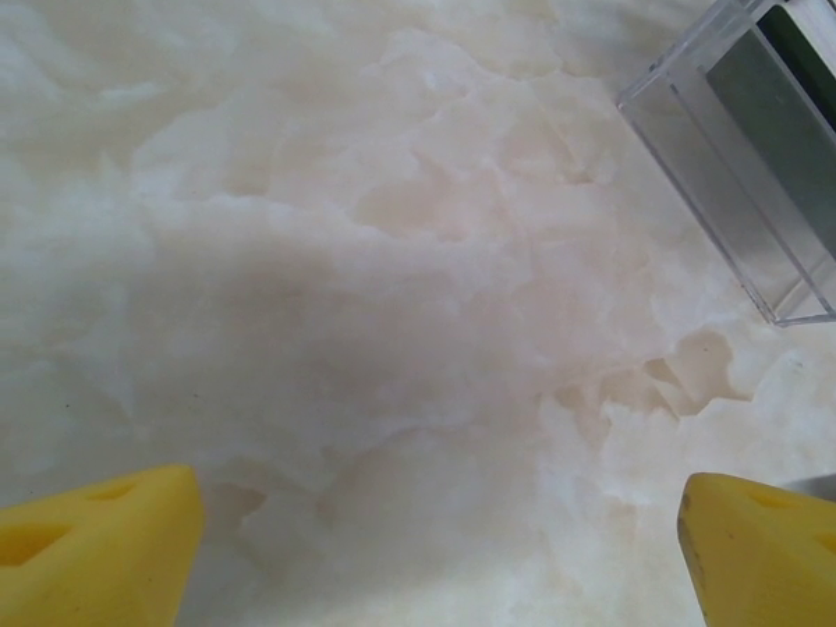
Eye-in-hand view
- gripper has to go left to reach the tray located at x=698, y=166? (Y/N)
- N
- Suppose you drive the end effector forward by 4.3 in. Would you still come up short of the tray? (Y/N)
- Y
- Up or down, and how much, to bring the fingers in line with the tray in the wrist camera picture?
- The tray is 1.0 in up.
